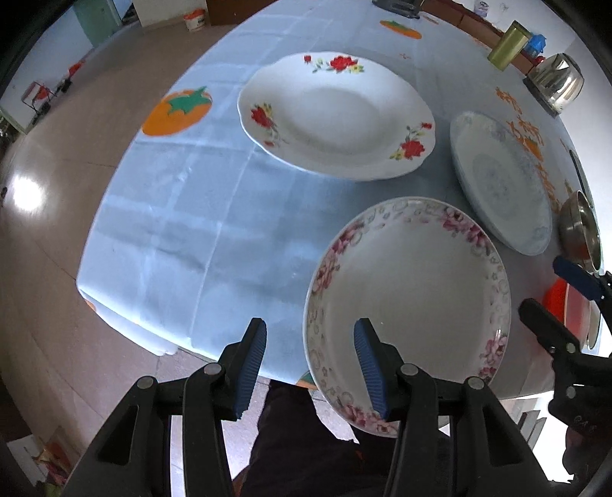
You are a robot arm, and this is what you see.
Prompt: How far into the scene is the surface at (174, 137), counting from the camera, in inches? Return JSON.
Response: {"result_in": 7.2}

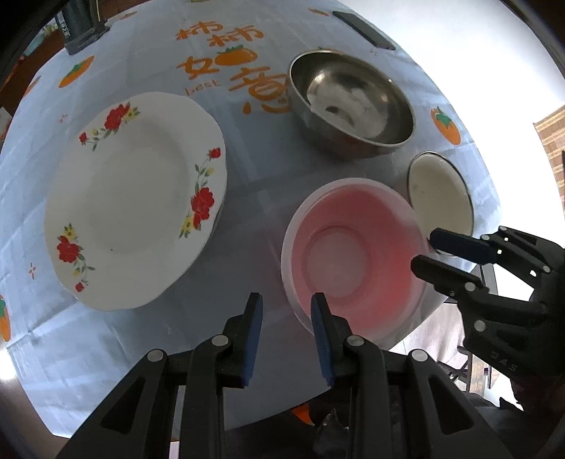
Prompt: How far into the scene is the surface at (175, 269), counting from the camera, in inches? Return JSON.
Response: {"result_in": 4.7}

